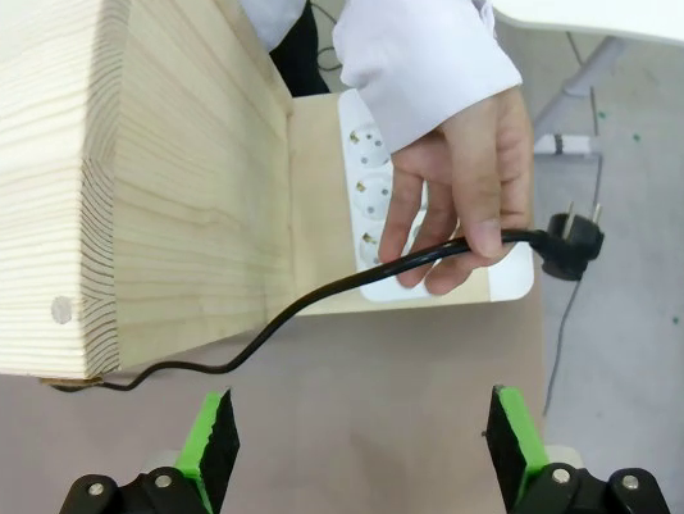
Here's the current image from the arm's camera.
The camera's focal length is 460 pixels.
please estimate depth for the spot at (x=525, y=78)
In millimetres, please.
1357
How far does the camera sit from the spot at (x=546, y=209) in millimetres?
1326
Estimate how far from the lens the spot at (x=662, y=464) is. In millimetres, please.
1209
